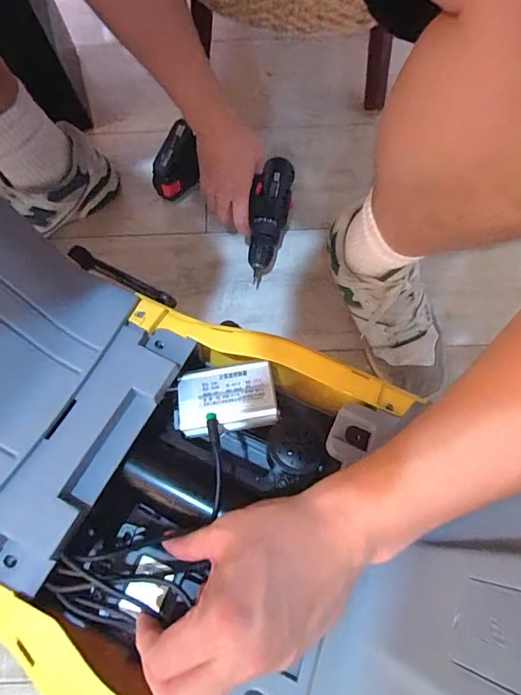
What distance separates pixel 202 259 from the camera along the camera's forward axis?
0.630 metres

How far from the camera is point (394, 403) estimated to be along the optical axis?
13.12 inches

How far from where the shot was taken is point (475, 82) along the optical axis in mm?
188

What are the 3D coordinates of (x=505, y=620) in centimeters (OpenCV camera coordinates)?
(11.3, 12.5, 18.6)

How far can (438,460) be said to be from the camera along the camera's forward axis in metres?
0.214

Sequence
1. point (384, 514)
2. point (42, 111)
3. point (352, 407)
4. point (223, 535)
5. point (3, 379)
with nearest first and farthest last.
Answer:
point (384, 514) < point (223, 535) < point (3, 379) < point (352, 407) < point (42, 111)

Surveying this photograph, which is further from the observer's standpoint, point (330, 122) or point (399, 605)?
point (330, 122)

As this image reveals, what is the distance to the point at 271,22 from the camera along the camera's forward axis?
1.717ft

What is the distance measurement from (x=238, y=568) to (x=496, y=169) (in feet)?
0.824

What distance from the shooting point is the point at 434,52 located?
0.210 m

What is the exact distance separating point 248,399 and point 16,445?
17.0 cm

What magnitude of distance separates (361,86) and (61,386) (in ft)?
2.243

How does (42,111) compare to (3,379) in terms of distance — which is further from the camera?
(42,111)

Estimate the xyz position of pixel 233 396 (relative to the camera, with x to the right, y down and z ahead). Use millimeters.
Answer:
(-23, 41, 337)

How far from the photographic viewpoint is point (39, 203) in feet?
1.818

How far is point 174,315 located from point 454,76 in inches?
10.14

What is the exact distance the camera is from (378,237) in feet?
1.410

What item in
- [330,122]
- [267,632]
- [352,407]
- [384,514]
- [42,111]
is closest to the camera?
[267,632]

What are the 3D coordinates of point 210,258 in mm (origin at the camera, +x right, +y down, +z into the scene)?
(-77, -139, 630)

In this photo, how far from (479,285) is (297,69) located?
0.482 meters

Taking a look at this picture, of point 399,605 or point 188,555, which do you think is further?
point 188,555

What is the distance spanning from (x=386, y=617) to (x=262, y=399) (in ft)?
0.551

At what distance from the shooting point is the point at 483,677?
18.1 cm
